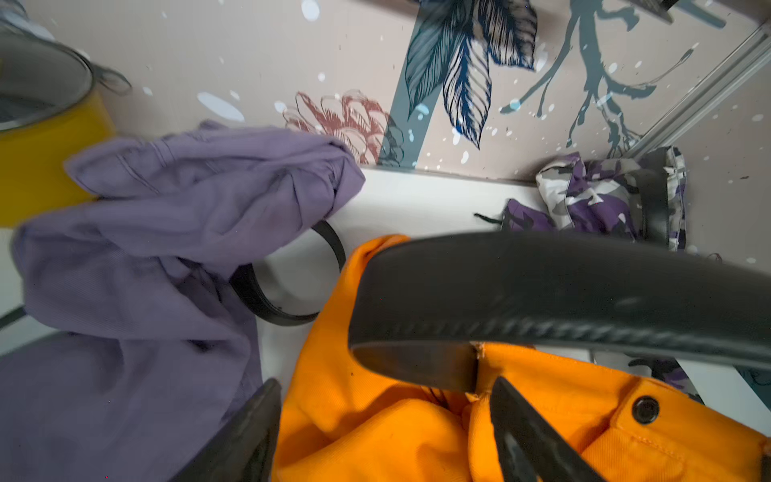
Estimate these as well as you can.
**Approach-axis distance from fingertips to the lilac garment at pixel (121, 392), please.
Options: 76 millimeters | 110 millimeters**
76 millimeters

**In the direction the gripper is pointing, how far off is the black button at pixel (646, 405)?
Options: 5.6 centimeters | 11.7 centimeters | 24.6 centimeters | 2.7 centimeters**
5.6 centimeters

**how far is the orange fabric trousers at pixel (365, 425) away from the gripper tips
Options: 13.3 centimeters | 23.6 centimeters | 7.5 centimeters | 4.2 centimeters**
13.3 centimeters

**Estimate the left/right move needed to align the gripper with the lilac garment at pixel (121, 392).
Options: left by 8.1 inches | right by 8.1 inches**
left by 8.1 inches

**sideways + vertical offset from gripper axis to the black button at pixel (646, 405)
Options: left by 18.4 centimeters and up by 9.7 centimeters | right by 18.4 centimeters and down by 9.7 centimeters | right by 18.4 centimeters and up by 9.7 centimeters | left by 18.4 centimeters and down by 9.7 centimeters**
right by 18.4 centimeters and down by 9.7 centimeters

